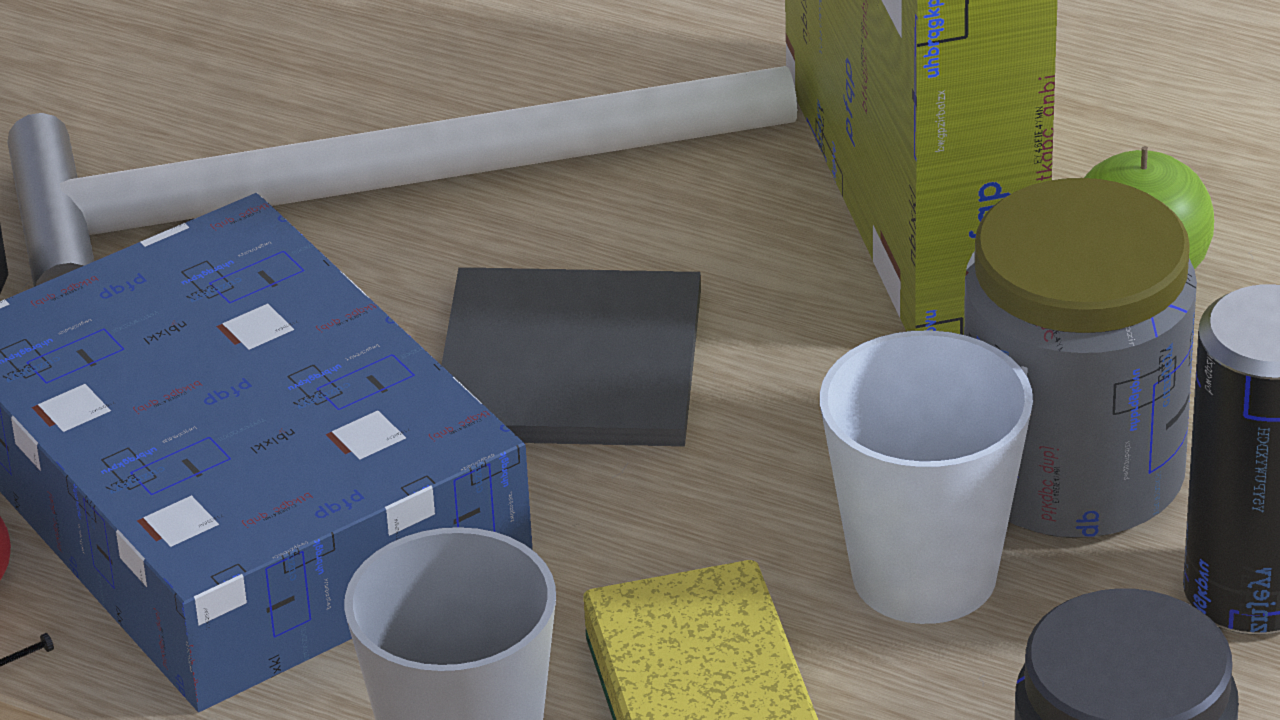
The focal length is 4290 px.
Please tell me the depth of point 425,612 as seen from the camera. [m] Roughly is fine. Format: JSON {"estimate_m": 1.6}
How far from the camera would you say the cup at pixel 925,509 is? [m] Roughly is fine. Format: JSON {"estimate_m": 1.6}
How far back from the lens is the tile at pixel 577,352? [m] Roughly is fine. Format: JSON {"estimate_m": 1.8}
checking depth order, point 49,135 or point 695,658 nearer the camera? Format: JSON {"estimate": "point 695,658"}
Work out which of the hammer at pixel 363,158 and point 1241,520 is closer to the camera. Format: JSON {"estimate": "point 1241,520"}
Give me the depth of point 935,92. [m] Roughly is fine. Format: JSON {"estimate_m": 1.7}
